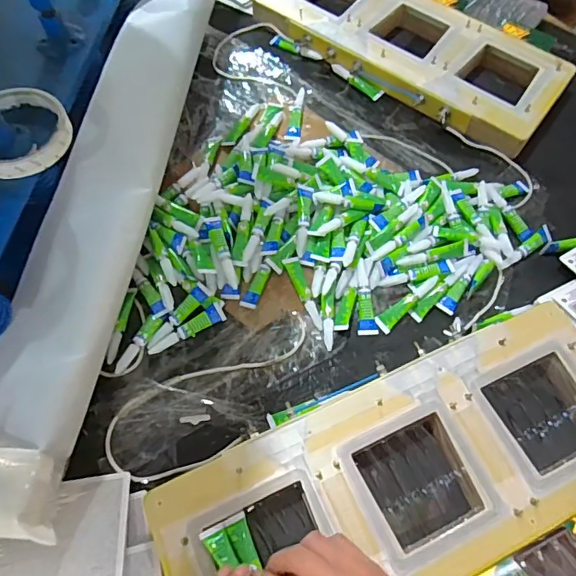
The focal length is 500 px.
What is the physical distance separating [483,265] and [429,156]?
16.5 cm

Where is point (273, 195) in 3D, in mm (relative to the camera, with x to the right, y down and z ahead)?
(-16, -105, 565)

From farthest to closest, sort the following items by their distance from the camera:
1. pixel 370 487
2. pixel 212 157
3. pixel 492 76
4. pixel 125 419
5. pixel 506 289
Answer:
pixel 492 76 → pixel 212 157 → pixel 506 289 → pixel 125 419 → pixel 370 487

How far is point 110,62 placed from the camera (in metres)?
0.510

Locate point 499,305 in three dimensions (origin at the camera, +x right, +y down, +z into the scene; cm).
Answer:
(22.4, 1.9, 52.4)

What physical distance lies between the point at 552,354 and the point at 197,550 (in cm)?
36.4

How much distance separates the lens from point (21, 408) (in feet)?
1.307

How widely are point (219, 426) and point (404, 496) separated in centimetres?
17.8

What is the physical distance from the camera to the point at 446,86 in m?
0.619

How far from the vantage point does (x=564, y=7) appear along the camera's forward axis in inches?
39.89

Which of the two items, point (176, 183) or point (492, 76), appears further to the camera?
point (492, 76)

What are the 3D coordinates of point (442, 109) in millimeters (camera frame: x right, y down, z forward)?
(195, -227, 624)

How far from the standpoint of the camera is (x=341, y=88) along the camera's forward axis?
679 millimetres

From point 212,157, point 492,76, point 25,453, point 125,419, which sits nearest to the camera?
point 25,453

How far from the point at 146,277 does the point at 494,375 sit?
36.2cm

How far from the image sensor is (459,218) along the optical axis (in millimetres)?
556

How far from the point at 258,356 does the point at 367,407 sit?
0.401 ft

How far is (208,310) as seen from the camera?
20.31 inches

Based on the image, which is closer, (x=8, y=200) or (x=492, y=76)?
(x=8, y=200)

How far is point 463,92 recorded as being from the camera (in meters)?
0.612

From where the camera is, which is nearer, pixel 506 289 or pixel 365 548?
pixel 365 548

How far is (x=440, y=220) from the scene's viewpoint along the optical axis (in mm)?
566

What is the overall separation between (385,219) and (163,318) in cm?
26.1
